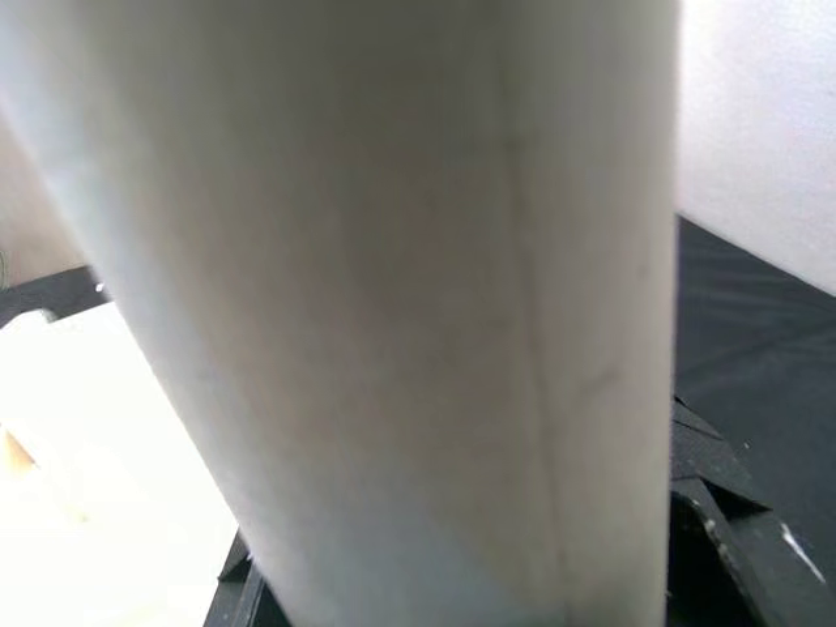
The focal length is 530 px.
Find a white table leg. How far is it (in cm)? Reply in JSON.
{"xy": [380, 315], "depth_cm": 4.6}
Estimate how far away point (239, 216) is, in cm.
4.2
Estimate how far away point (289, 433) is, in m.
0.052
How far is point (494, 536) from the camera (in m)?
0.057
